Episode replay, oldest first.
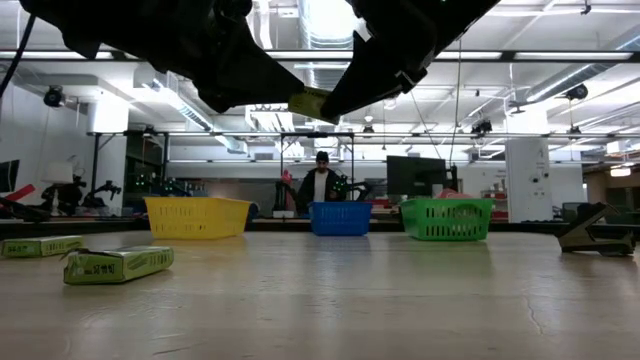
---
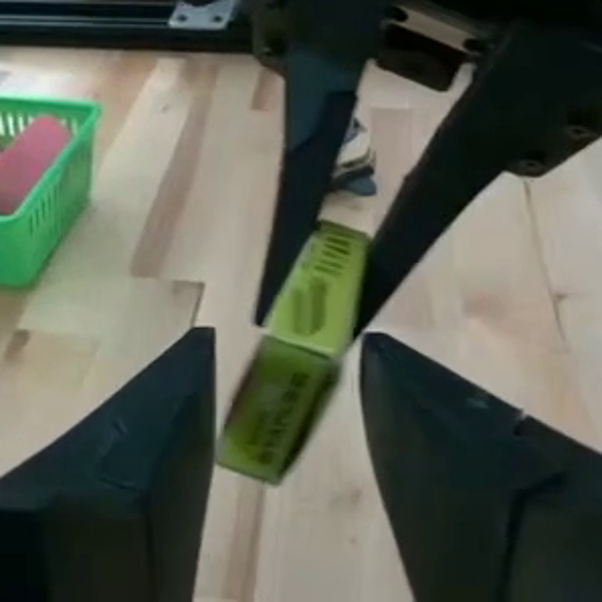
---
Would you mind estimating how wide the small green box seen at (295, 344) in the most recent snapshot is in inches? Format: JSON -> {"estimate_in": 0.5}
